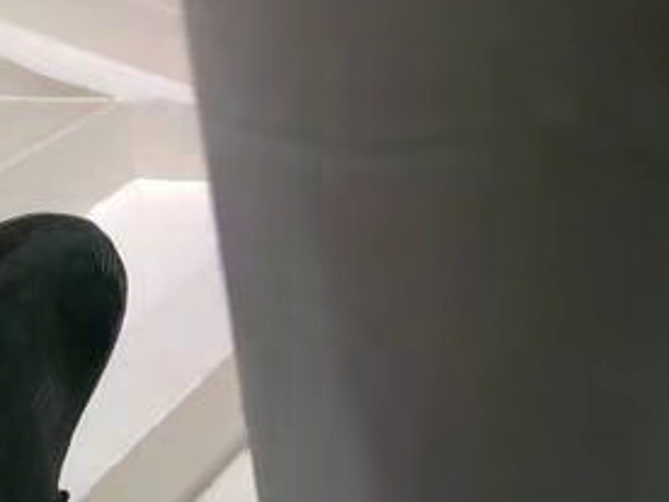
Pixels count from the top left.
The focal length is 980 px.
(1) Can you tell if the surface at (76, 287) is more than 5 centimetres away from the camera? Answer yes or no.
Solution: yes
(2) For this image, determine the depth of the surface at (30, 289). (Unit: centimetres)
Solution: 7.9 centimetres
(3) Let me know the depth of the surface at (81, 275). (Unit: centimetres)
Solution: 8.6 centimetres
